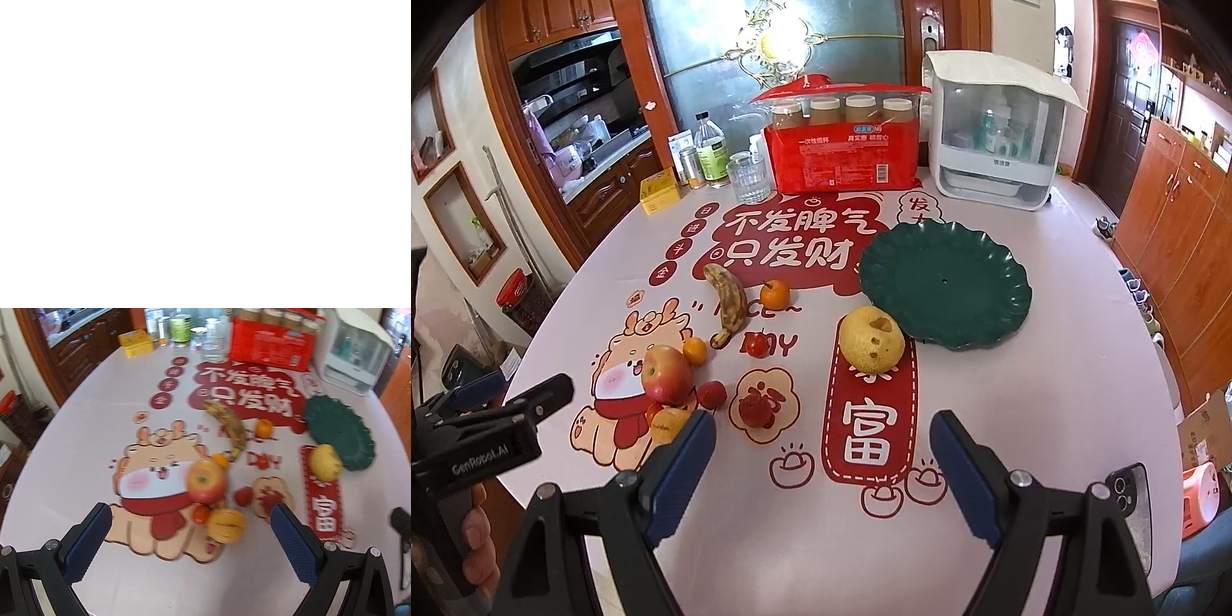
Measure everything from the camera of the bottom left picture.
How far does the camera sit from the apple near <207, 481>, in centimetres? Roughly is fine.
27
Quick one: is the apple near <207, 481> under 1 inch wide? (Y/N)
N
